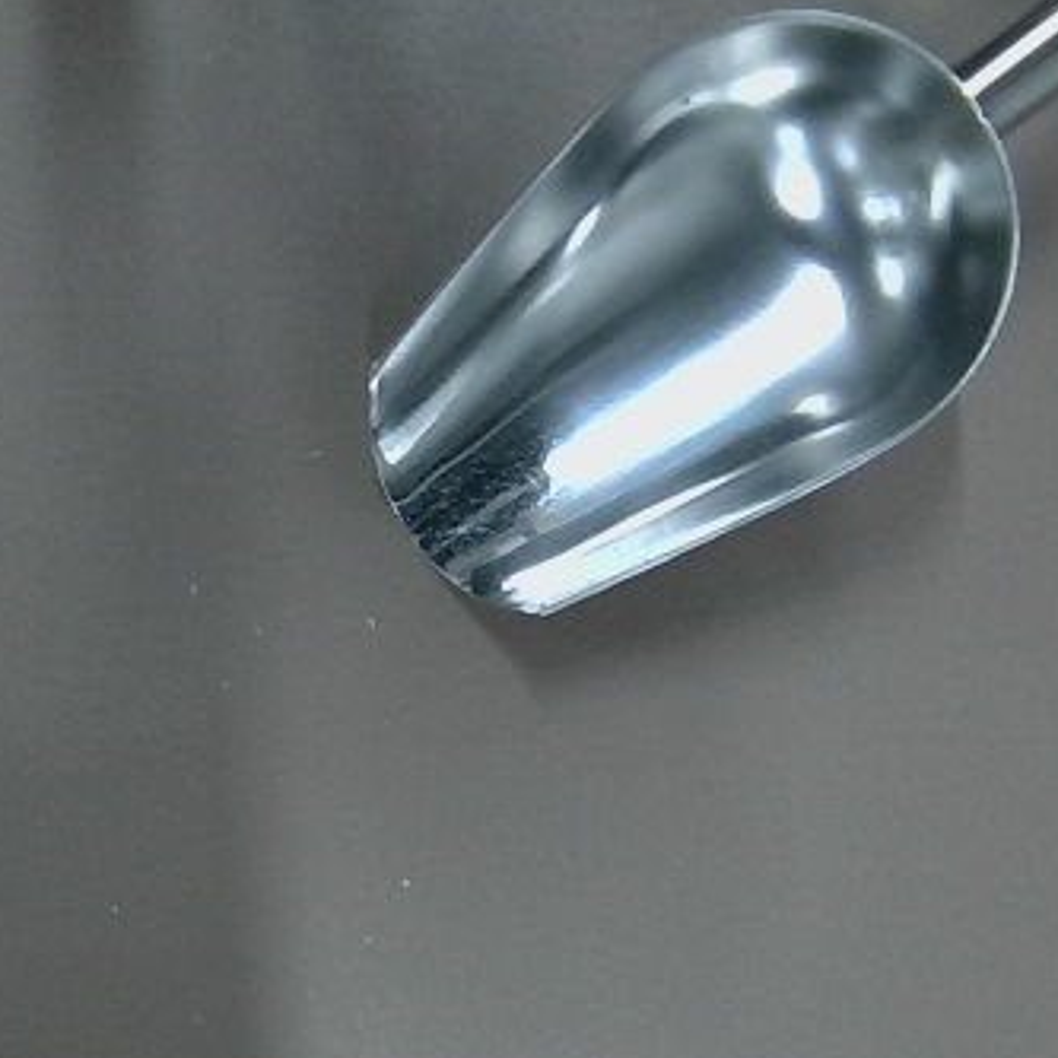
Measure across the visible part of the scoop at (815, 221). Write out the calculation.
Physical span: about 9.6 cm
Edges: (659, 65), (971, 377)
Span in the image = sqrt((971 - 659)^2 + (377 - 65)^2) = 441 px
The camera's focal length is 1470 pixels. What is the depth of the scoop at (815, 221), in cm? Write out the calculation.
Depth = focal length * physical span / span in the image = 1470 * 9.6 / 441 = 32.0 cm
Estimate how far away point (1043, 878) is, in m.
0.35
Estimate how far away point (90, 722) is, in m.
0.35
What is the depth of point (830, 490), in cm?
34.9
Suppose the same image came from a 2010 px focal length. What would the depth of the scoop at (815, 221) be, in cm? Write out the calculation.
Depth = focal length * physical span / span in the image = 2010 * 9.6 / 441 = 43.8 cm
